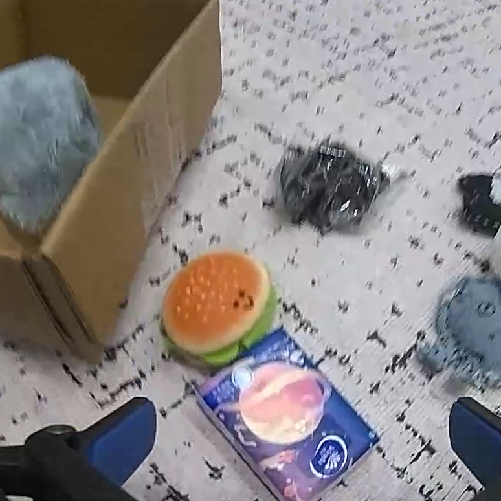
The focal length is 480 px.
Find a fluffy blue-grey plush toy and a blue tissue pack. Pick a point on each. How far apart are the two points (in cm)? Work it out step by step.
Fluffy blue-grey plush toy: at (34, 132), depth ≈ 19.9 cm
Blue tissue pack: at (275, 406), depth ≈ 20.5 cm
Offset across the image ≈ 17.4 cm
Depth offset = 20.5 - 19.9 = 0.6 cm
Total distance = √(offset across the image² + depth offset²) = √(17.4² + 0.6²) = 17.4 cm
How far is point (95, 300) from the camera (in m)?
0.19
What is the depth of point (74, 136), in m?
0.21
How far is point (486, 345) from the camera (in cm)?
24.5
